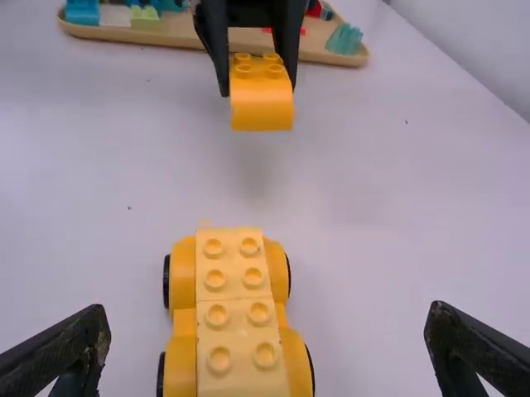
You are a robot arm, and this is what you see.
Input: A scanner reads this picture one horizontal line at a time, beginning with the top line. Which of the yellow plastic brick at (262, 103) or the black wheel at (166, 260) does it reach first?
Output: the yellow plastic brick
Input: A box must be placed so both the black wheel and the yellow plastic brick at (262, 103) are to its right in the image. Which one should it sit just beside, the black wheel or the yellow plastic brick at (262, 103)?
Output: the black wheel
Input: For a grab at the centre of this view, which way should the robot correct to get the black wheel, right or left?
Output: left
